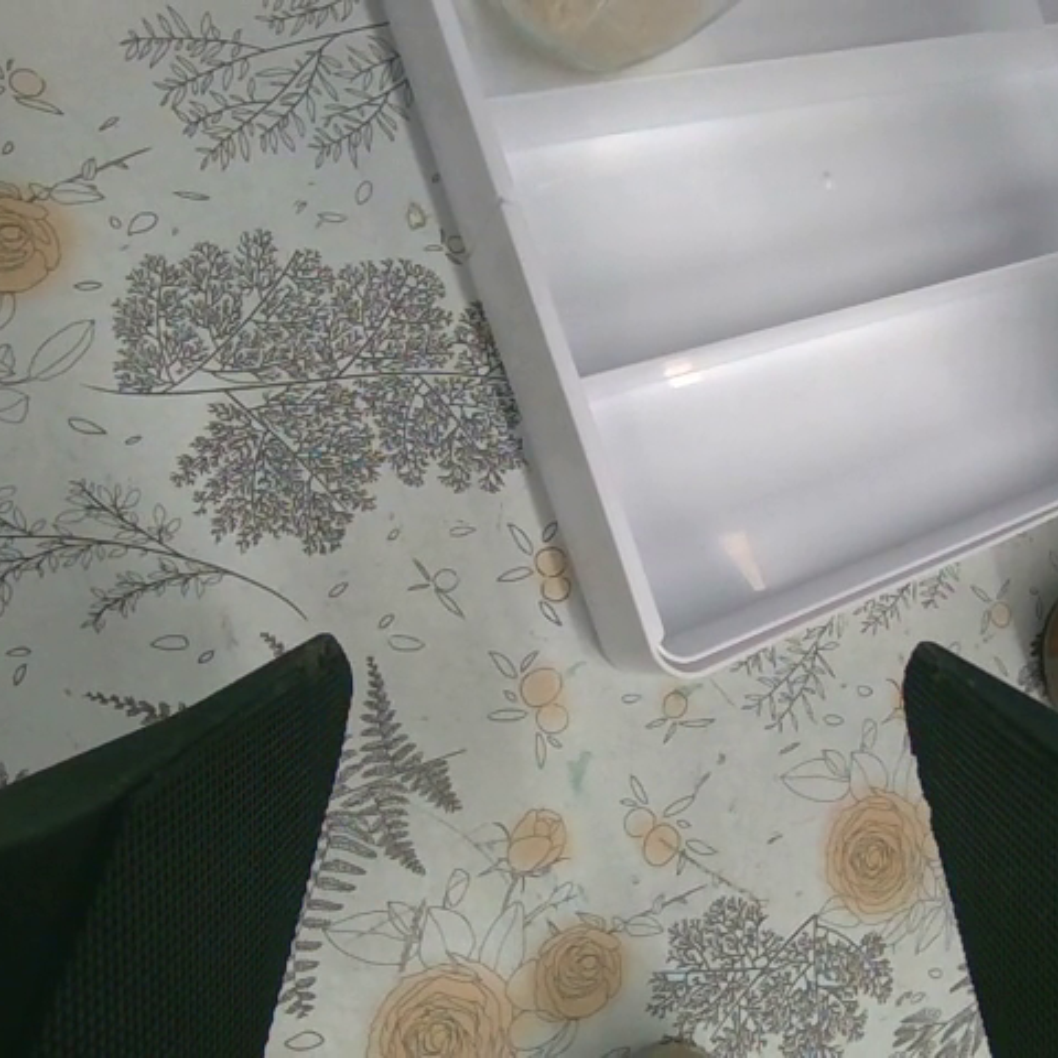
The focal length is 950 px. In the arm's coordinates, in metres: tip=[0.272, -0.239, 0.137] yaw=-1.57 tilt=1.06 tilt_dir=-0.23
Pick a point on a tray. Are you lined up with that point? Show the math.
Tray: pixel (856, 276)
Going straight down, the gripper lands at: (460, 665)
Gap right in the image ≈ 0.133 m
Gap up in the image ≈ 0.137 m
Image right, in the arm's axes = (cos(yaw), sin(yaw)) = (cos(-1.57), sin(-1.57)) = (0.001, -1.000)
Image up, in the arm's axes = (-sin(yaw), cos(yaw)) = (1.000, 0.001)
Move = gap right · image right + gap up · image up = 0.133 · (0.001, -1.000) + 0.137 · (1.000, 0.001) = (0.137, -0.133) m
Goal = tip + move = (0.272, -0.239) + (0.137, -0.133) = (0.409, -0.372) m
Distance to move = √(0.137² + (-0.133)²) = 0.191 m
Lined up (within 0.02 m)? 0.191 ≥ 0.02, so no
